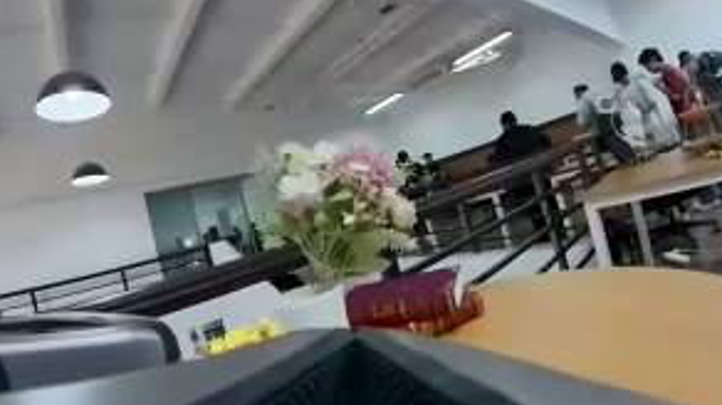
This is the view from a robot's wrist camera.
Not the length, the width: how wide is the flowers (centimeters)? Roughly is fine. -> approx. 14 cm
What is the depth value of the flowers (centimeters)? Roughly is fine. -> approx. 35 cm
